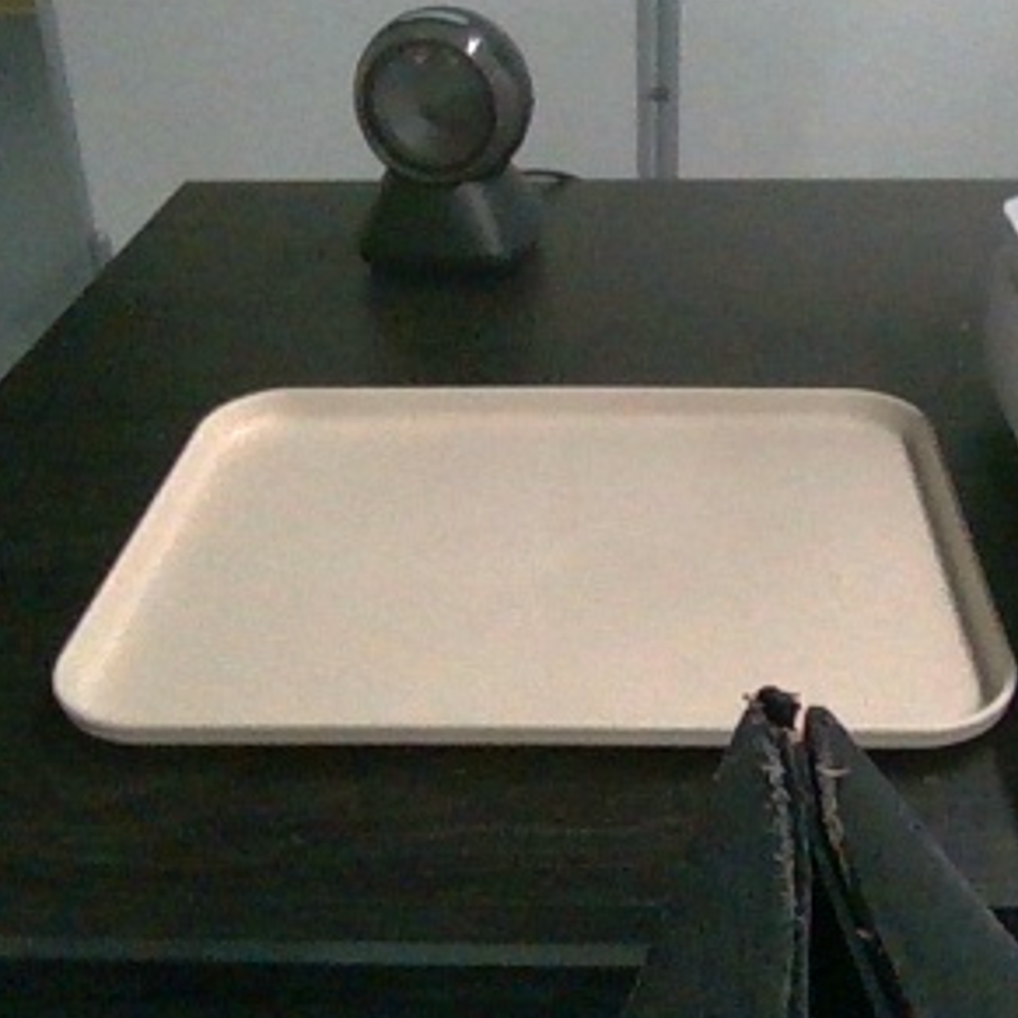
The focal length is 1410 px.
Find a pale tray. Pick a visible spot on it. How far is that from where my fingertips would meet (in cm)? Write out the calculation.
Where the fingertips would meet: pixel (781, 775), depth ≈ 10.0 cm
Pale tray: pixel (362, 568), depth ≈ 50.8 cm
Ahead = object depth - fingertip depth = 50.8 - 10.0 = 40.8 cm
Right of the fingertips ≈ -11.6 cm
Down from the fingertips ≈ 1.7 cm
Total distance = √(ahead² + right² + down²) = √(40.8² + (-11.6)² + 1.7²) = 42.5 cm
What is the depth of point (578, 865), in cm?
38.3
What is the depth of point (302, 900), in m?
0.373
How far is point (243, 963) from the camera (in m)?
0.378
